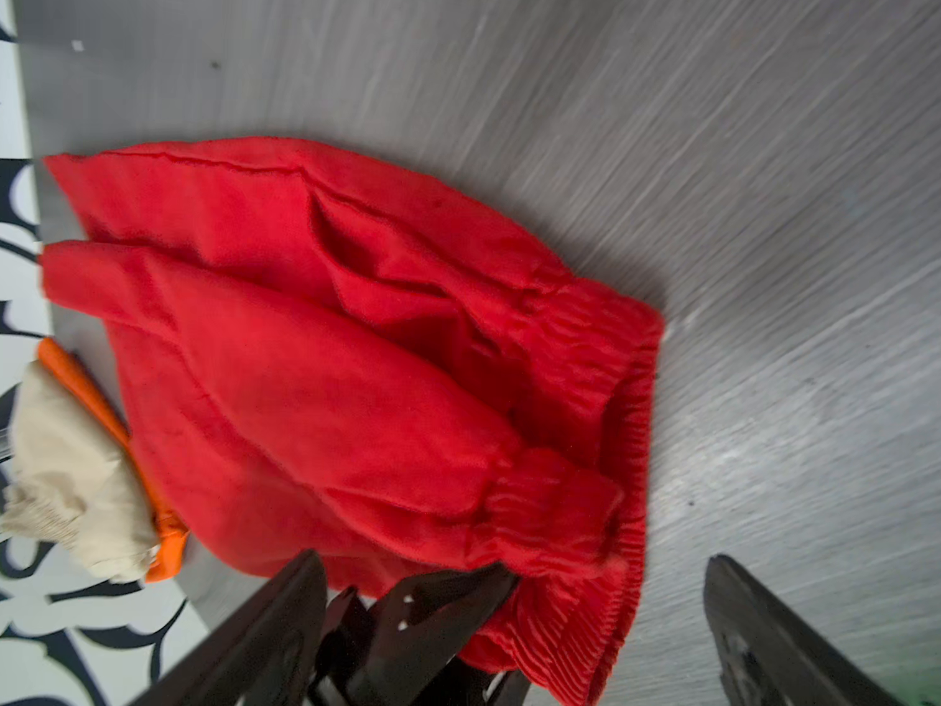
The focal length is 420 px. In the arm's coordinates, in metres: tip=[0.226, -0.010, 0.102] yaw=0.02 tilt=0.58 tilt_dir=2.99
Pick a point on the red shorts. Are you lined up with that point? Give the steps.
Red shorts: at (331, 359)
Going straight down, the gripper lands at: (629, 406)
Offset right in the picture ≈ -0.129 m
Offset up in the picture ≈ 0.002 m
Picture right, in the arm's axes = (cos(yaw), sin(yaw)) = (cos(0.02), sin(0.02)) = (1.000, 0.020)
Picture up, in the arm's axes = (-sin(yaw), cos(yaw)) = (-0.020, 1.000)
Move = offset right × picture right + offset up × picture up = -0.129 × (1.000, 0.020) + 0.002 × (-0.020, 1.000) = (-0.129, -0.001) m
Goal = tip + move = (0.226, -0.010) + (-0.129, -0.001) = (0.097, -0.011) m
Length of the move = √((-0.129)² + (-0.001)²) = 0.129 m
Lined up (within 0.02 m)? 0.129 ≥ 0.02, so no
